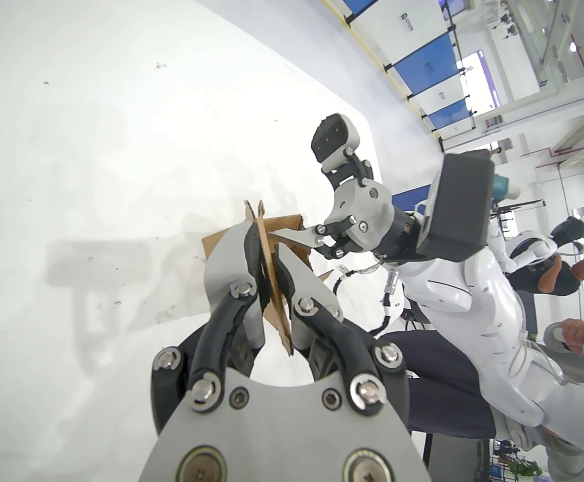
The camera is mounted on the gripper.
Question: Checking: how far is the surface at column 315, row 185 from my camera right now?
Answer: About 41.1 cm from the camera.

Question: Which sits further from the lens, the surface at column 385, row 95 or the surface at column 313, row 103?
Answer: Looks like the surface at column 385, row 95.

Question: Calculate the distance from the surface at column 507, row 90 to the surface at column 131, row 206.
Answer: ~681.5 cm

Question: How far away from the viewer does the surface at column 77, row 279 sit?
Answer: Approximately 16.0 cm.

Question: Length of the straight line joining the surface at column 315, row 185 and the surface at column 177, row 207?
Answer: ~26.4 cm

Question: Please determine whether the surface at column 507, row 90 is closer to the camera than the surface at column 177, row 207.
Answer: no

